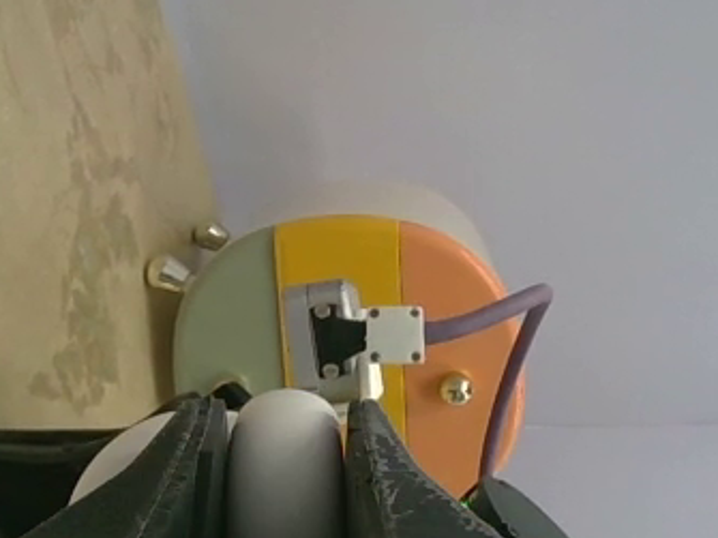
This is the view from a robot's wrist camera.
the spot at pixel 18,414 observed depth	39 centimeters
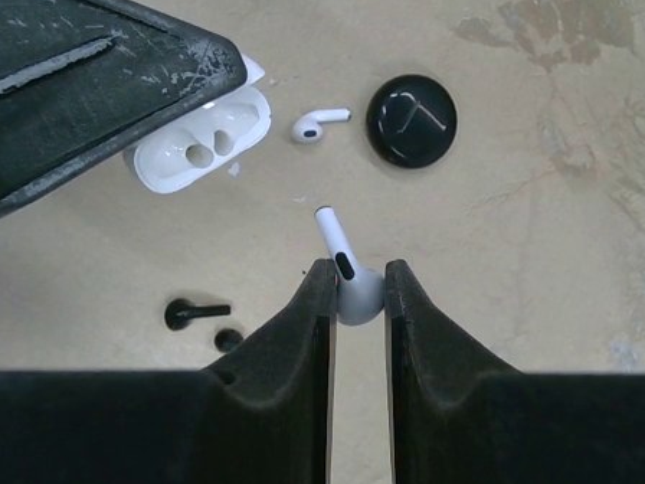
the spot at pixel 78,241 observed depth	28 centimeters
